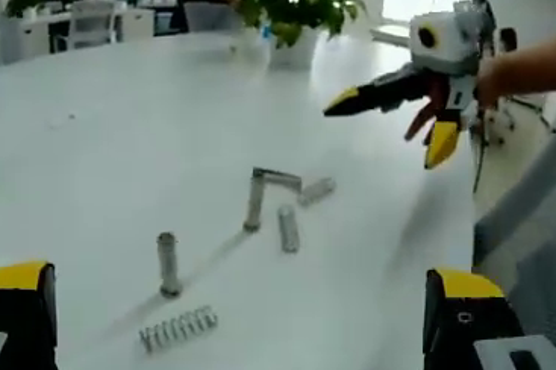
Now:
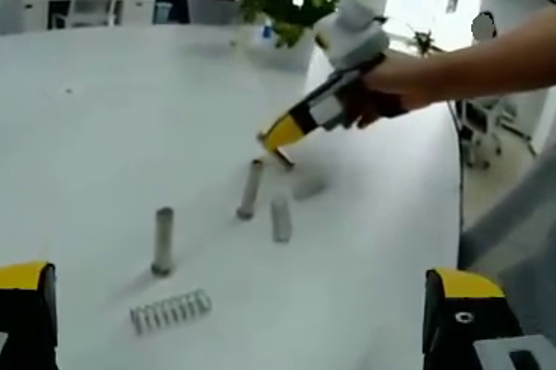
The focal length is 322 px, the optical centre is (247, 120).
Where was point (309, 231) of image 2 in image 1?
[316, 238]
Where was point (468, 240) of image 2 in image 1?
[485, 229]
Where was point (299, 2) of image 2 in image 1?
[295, 0]
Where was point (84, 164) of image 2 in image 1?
[89, 190]
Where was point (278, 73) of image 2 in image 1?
[280, 75]
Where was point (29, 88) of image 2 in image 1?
[32, 118]
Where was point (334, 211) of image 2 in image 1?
[340, 215]
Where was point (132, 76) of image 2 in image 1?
[133, 94]
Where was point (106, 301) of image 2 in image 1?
[117, 324]
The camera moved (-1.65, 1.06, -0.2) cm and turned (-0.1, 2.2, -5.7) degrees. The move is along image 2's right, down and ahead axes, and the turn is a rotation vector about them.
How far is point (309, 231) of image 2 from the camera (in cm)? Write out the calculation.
In image 1: (316, 238)
Lens distortion: too large to triangulate
Estimated depth ≈ 28.6 cm
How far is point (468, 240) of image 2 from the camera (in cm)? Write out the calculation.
In image 1: (485, 229)
Lens distortion: too large to triangulate
Estimated depth ≈ 29.5 cm
